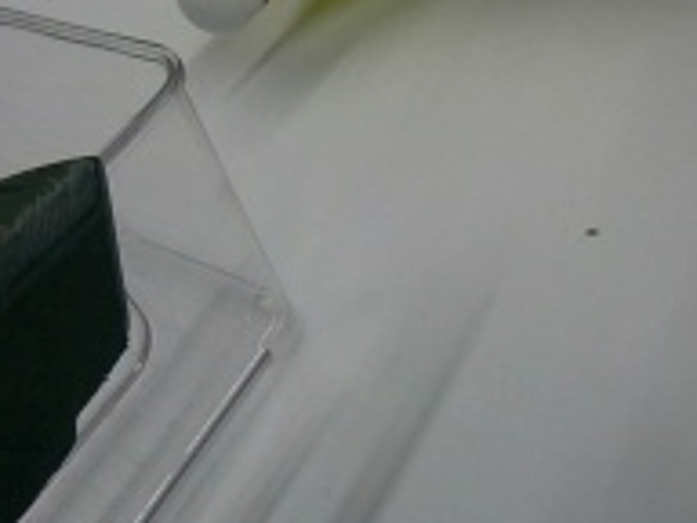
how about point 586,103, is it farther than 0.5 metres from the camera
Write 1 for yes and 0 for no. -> 0
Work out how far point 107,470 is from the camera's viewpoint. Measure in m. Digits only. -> 0.18
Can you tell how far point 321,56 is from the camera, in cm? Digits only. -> 26
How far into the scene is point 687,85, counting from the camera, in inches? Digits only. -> 8
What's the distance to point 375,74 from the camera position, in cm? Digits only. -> 25
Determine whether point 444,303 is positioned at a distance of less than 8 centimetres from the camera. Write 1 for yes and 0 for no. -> 0
